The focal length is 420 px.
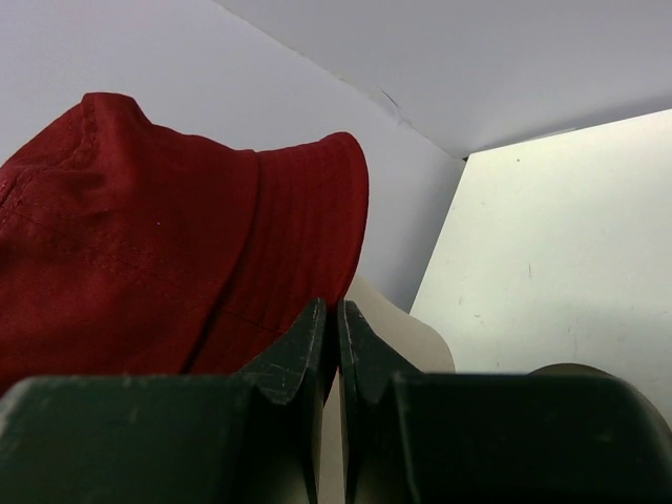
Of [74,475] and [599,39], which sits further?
[599,39]

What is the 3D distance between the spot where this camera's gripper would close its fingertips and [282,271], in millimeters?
24

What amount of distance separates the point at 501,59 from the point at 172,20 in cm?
41.1

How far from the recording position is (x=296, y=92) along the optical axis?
603 mm

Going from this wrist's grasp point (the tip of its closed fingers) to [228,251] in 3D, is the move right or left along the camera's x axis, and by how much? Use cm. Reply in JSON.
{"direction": "left", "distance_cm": 4.0}

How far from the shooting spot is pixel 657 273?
0.36 meters

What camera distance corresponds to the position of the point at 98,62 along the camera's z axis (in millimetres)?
497

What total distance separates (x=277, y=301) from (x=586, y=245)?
1.301 feet

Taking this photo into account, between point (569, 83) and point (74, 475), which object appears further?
point (569, 83)

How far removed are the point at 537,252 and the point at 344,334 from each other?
1.454 feet

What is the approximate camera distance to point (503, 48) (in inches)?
17.37

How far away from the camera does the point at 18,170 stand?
0.536ft

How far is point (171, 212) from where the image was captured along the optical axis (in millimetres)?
171

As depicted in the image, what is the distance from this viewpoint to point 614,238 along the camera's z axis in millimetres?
407

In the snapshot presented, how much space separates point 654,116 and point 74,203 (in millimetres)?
522

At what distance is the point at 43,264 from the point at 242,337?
0.08m

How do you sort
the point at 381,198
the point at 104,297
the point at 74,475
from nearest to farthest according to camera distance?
the point at 74,475, the point at 104,297, the point at 381,198

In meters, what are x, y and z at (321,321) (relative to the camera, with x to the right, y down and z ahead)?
(-0.003, 0.020, 0.118)

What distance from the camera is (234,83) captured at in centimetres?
56.7

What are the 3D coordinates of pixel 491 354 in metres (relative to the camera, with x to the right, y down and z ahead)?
(0.183, 0.120, 0.477)

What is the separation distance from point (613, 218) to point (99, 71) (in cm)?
60.6

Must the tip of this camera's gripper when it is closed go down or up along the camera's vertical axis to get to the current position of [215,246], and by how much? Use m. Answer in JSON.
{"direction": "up", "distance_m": 0.021}

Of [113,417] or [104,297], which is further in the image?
[104,297]

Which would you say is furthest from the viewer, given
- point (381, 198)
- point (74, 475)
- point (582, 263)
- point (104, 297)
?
point (381, 198)

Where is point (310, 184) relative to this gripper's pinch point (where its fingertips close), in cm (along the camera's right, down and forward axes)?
(-0.7, -4.7, 3.0)

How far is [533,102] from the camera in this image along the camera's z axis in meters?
0.51

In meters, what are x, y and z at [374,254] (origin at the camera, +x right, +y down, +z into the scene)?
(0.066, 0.006, 0.673)
